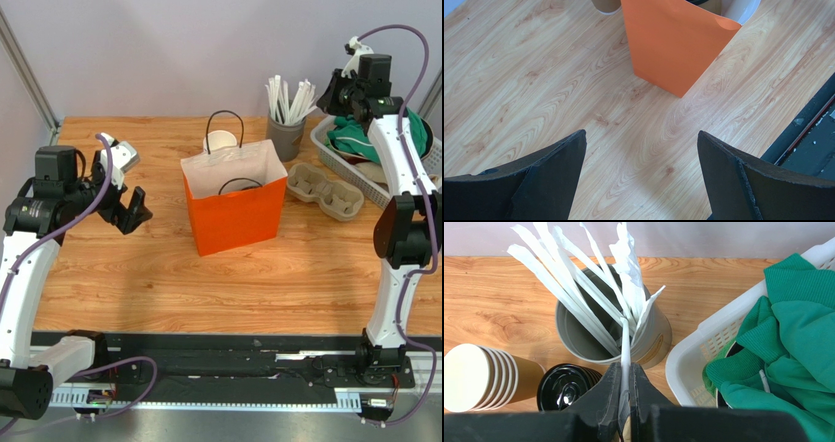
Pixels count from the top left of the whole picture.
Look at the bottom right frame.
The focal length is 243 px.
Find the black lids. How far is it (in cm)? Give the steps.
Position in the image: (565, 387)
Opposite edges: (537, 405), (585, 367)
Size in the image = sqrt((585 - 537)^2 + (405 - 367)^2) = 61 px
Actual size: about 8.9 cm
Distance from the camera = focal length * actual size / size in the image = 243 * 8.9 / 61 = 35.5 cm
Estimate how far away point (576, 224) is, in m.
0.35
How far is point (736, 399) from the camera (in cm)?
20.4
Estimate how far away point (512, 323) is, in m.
0.48
